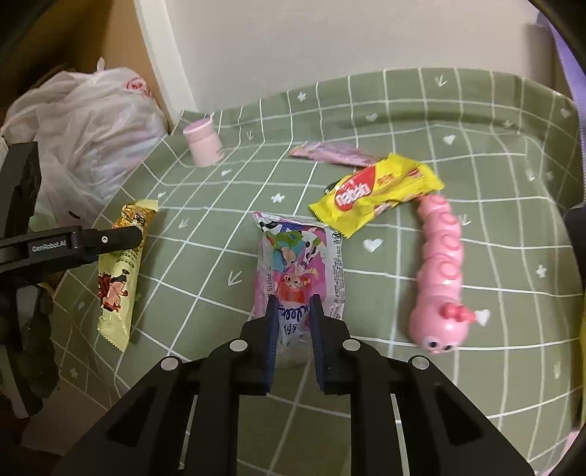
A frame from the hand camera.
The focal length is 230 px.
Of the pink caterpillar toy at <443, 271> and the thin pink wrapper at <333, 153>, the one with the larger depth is the thin pink wrapper.
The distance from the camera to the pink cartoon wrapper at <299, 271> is 13.2 cm.
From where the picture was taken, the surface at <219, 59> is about 26.4 cm away.
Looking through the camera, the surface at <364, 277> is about 15.6 cm away.
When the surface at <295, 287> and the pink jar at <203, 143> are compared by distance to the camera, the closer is the surface at <295, 287>.
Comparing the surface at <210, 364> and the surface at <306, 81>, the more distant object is the surface at <306, 81>.
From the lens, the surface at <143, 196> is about 28.9 cm away.
